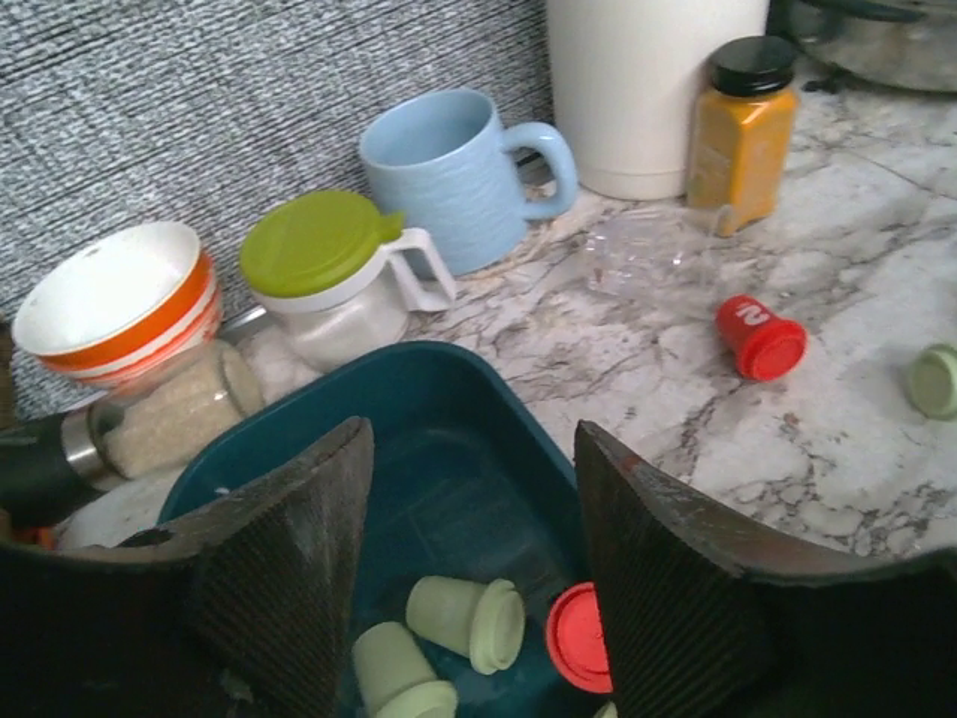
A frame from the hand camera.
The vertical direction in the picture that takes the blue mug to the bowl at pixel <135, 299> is down.
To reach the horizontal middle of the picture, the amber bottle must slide left.
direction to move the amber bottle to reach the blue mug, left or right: left
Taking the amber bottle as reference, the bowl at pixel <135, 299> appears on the left side in the photo.
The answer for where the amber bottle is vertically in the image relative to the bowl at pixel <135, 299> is up.
